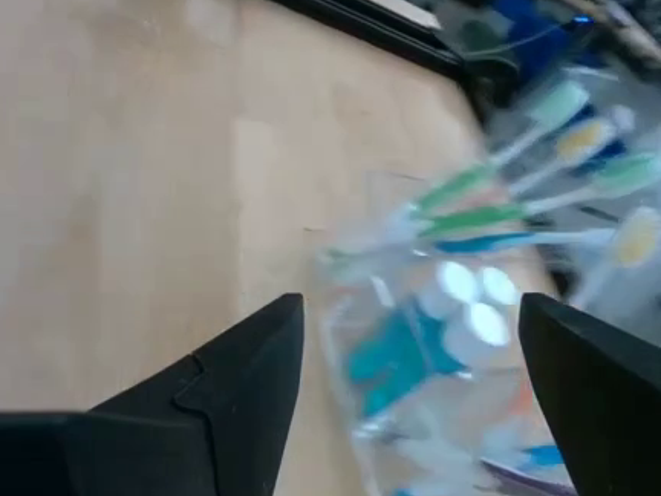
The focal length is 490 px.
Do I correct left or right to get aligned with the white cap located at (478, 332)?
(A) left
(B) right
(B)
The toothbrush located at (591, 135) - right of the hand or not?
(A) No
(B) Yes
(B)
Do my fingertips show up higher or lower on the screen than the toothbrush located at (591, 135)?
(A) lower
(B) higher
(A)
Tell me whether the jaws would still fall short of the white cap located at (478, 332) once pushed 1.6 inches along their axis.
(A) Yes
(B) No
(A)
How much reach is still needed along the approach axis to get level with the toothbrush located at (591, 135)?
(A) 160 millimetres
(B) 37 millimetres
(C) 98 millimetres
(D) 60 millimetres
(A)
